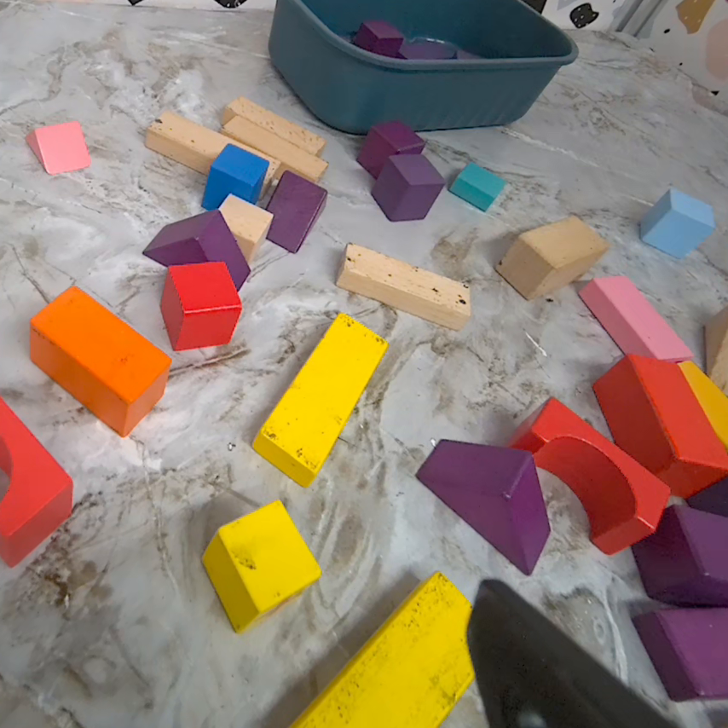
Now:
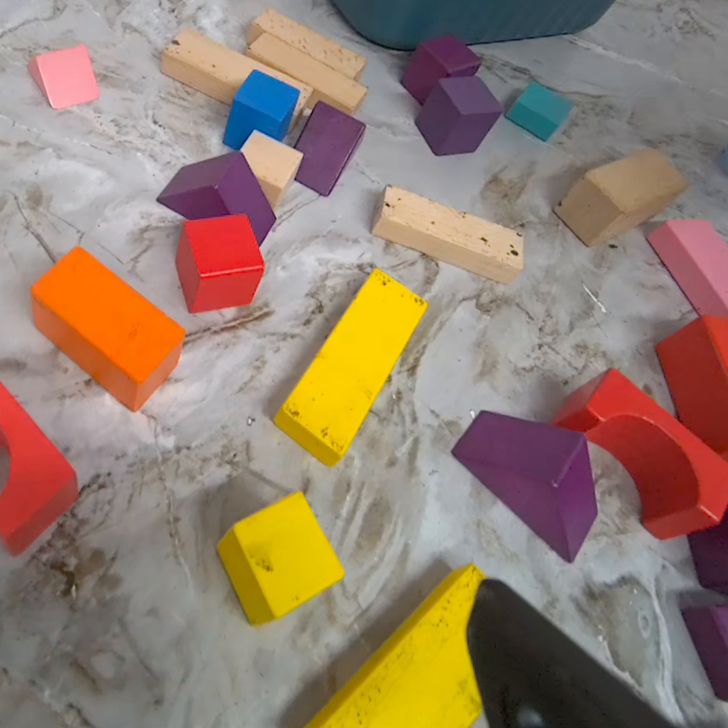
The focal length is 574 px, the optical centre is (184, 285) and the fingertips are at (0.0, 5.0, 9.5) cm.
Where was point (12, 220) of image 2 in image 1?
[10, 267]
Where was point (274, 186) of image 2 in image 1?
[248, 241]
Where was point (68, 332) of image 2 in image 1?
[64, 360]
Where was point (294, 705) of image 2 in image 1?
[278, 708]
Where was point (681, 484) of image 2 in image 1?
[620, 499]
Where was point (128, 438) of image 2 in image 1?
[117, 461]
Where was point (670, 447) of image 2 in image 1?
[608, 465]
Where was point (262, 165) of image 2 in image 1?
[237, 223]
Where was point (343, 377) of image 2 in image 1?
[314, 405]
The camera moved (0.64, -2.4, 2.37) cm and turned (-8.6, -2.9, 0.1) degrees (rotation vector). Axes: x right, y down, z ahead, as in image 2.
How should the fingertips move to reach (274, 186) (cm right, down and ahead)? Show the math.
Same point in image 1: (248, 241)
Lens distortion: small, but non-square pixels can throw off triangulation
Depth ≈ 28.9 cm
Right of the camera ≈ 4.6 cm
Down from the camera ≈ -4.7 cm
Offset = (right, down, depth) − fingertips = (4.6, -4.7, 28.9) − (0.0, 5.0, 9.5) = (4.6, -9.7, 19.4) cm
Between the fingers? no
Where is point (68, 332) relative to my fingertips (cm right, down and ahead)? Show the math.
Same point in image 1: (64, 360)
Lens distortion: small
Corrected for the turn = (64, 360) rotated by (8.6, 2.9, -0.1) degrees = (95, 273)
Disparity in y = 273 − 332 = -59 px
Pixels from centre = 273 − 285 = -12 px
Depth = (focal length × move down − pixels from centre × move ahead) ÷ disparity = (574 × (-2.4) − (-12) × 2.37) ÷ (-59) = (-1377.6 − (-28.44)) ÷ (-59) = -1349.16 ÷ (-59) = 22.9 cm
Right of the camera ≈ -4.6 cm
Down from the camera ≈ 1.7 cm
Offset = (right, down, depth) − fingertips = (-4.6, 1.7, 22.9) − (0.0, 5.0, 9.5) = (-4.6, -3.3, 13.4) cm
Between the fingers? no
